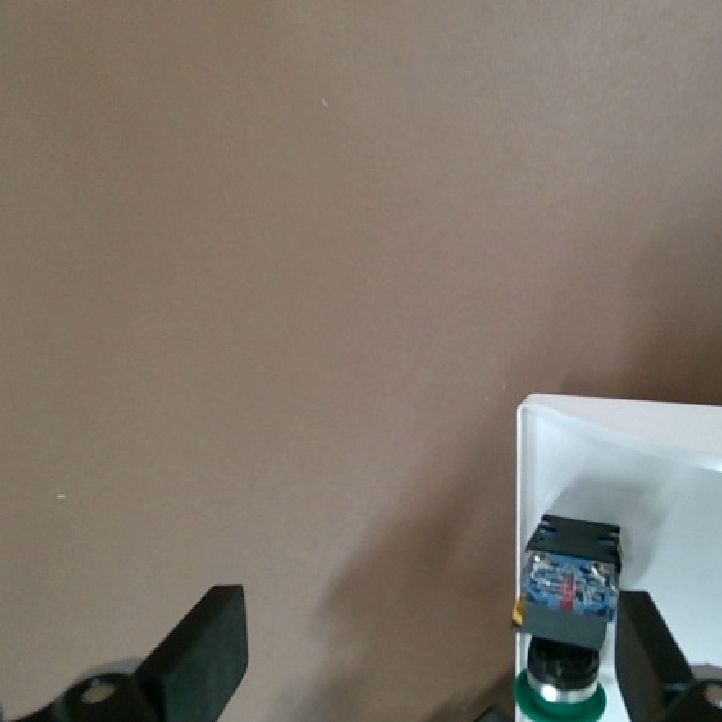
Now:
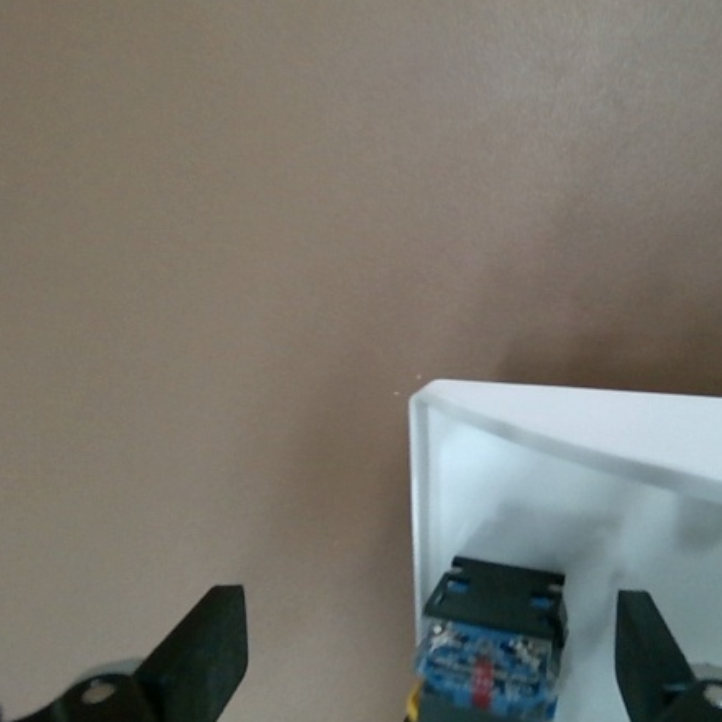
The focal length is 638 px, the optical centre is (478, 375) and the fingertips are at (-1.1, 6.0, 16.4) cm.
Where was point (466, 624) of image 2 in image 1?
[556, 555]
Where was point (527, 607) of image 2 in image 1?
[596, 545]
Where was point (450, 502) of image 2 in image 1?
[542, 478]
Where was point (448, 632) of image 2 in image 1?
[545, 560]
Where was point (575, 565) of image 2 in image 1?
[627, 519]
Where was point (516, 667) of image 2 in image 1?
[590, 582]
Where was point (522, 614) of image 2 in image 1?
[593, 549]
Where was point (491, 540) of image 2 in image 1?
[569, 502]
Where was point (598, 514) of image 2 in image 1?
[647, 483]
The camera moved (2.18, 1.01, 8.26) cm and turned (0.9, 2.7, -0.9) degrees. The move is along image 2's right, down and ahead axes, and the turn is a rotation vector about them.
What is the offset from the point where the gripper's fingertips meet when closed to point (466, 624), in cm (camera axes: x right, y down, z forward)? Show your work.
Match in image 1: (556, 555)
Lens distortion: small
With the camera's turn undone = (556, 555) rotated by (-0.9, -2.7, 0.9) degrees = (523, 566)
Disparity in y = 566 - 624 = -58 px
Pixels from centre = 566 - 375 = 191 px
Depth = (focal length * move down - pixels from centre * move ahead) / disparity = (638 * 1.01 - 191 * 8.26) / (-58) = (644.38 - 1577.66) / (-58) = -933.28 / (-58) = 16.1 cm
Right of the camera = (x - centre x) * depth / focal length = (466 - 478) * 16.1 / 638 = -0.3 cm
Down from the camera = (y - centre y) * depth / focal length = (624 - 375) * 16.1 / 638 = 6.3 cm
From the fingertips = (right, down, depth) - fingertips = (-0.3, 6.3, 16.1) - (-1.1, 6.0, 16.4) = (0.8, 0.3, -0.3) cm
Between the fingers? yes
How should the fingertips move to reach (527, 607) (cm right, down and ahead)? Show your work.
Match in image 1: (596, 545)
Lens distortion: small
With the camera's turn undone = (596, 545) rotated by (-0.9, -2.7, 0.9) degrees = (563, 556)
Disparity in y = 556 - 607 = -51 px
Pixels from centre = 556 - 375 = 181 px
Depth = (focal length * move down - pixels from centre * move ahead) / disparity = (638 * 1.01 - 181 * 8.26) / (-51) = (644.38 - 1495.06) / (-51) = -850.68 / (-51) = 16.7 cm
Right of the camera = (x - centre x) * depth / focal length = (527 - 478) * 16.7 / 638 = 1.3 cm
Down from the camera = (y - centre y) * depth / focal length = (607 - 375) * 16.7 / 638 = 6.1 cm
From the fingertips = (right, down, depth) - fingertips = (1.3, 6.1, 16.7) - (-1.1, 6.0, 16.4) = (2.4, 0.1, 0.3) cm
Between the fingers? maybe
